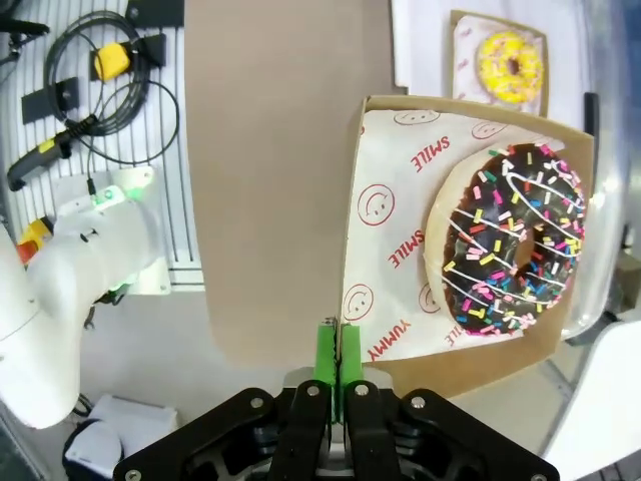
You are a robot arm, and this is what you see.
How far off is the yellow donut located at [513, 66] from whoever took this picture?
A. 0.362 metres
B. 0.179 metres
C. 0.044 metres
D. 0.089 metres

A

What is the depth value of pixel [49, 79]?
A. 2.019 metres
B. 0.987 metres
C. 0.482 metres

C

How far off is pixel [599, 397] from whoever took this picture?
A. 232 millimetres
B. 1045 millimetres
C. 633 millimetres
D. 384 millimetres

C

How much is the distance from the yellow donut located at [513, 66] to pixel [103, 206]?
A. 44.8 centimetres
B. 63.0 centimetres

B

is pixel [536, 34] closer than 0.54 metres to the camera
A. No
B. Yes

B

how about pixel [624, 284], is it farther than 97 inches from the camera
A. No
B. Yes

A

